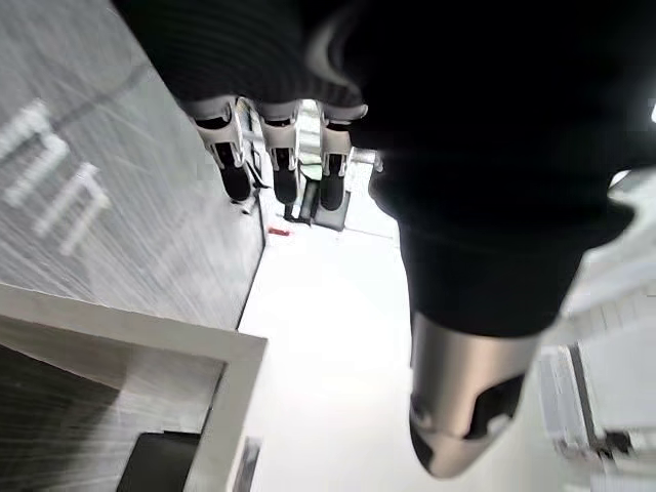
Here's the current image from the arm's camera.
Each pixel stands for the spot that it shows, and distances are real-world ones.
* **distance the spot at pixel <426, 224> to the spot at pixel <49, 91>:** 1.157 m.
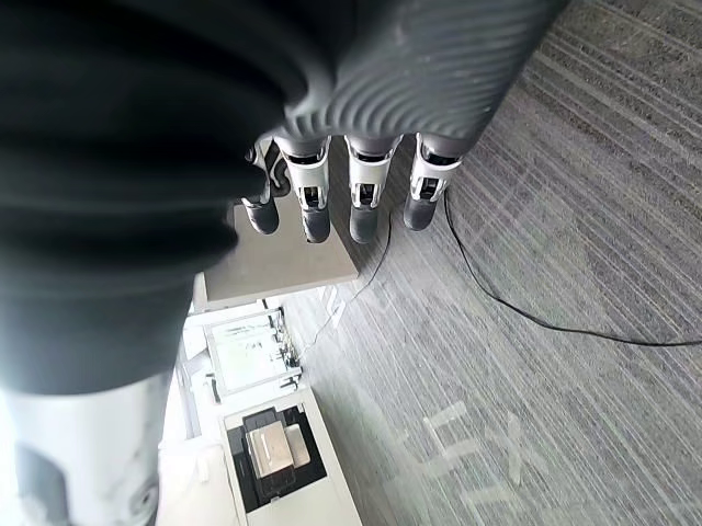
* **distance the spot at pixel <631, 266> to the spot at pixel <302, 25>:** 0.826 m.
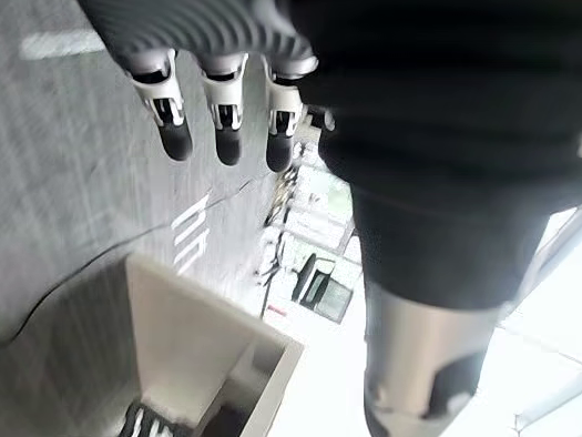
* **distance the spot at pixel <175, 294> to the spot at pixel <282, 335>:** 0.423 m.
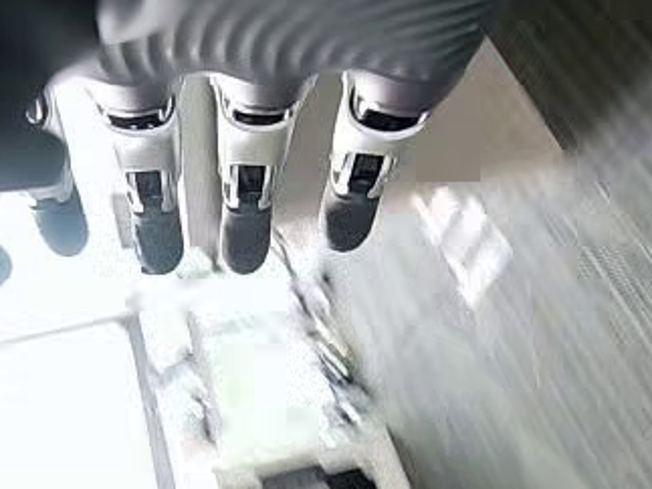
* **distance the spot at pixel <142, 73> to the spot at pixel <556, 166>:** 1.371 m.
